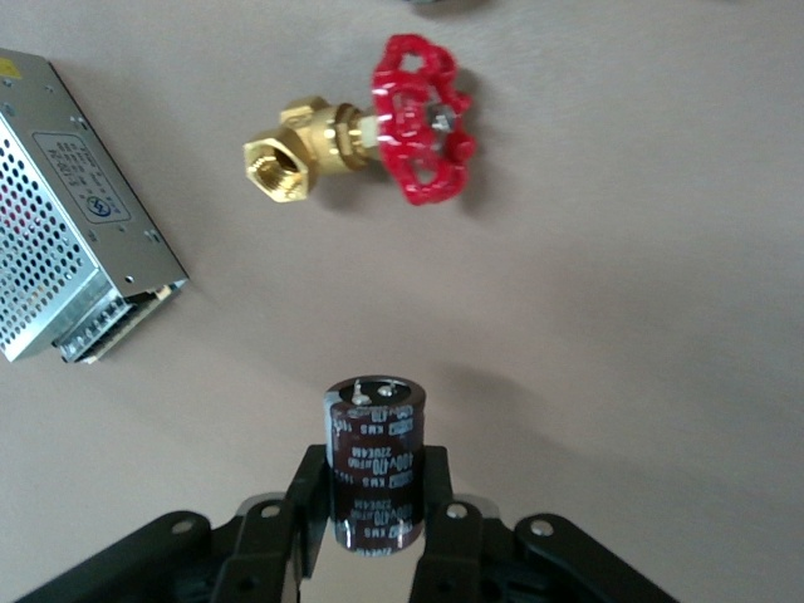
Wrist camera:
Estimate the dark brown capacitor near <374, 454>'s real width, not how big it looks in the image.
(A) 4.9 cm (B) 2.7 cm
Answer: B
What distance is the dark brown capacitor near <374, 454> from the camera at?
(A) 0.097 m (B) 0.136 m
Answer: B
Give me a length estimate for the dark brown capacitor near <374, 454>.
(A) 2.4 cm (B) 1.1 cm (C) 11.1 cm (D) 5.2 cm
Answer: D
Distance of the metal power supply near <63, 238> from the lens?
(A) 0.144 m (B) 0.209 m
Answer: B
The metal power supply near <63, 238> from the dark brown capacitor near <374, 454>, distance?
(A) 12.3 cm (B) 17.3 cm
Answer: B
